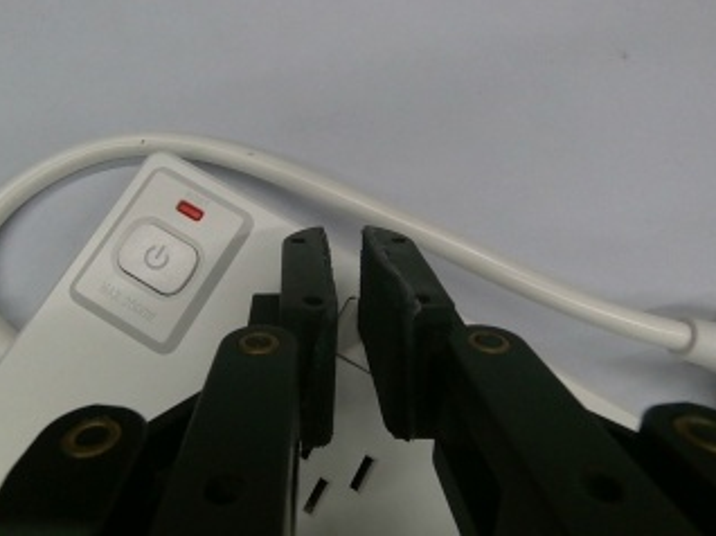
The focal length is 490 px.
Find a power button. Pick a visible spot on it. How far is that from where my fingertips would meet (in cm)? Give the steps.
Where the fingertips would meet: at (352, 298), depth ≈ 11.4 cm
Power button: at (156, 257), depth ≈ 11.3 cm
Forward = object depth - fingertip depth = 11.3 - 11.4 = -0.1 cm
Right of the fingertips ≈ -4.5 cm
Down from the fingertips ≈ -0.9 cm
Straight-line distance = √(forward² + right² + down²) = √((-0.1)² + (-4.5)² + (-0.9)²) = 4.6 cm
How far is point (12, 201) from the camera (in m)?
0.14
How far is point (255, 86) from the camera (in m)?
0.15
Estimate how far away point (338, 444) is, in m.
0.11
